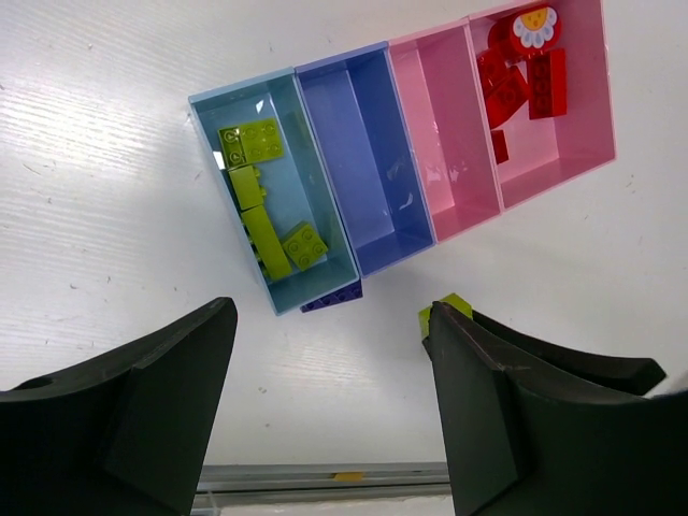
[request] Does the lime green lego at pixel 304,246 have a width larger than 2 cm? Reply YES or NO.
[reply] YES.
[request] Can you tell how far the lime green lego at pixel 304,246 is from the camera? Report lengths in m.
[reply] Looks like 0.375 m.
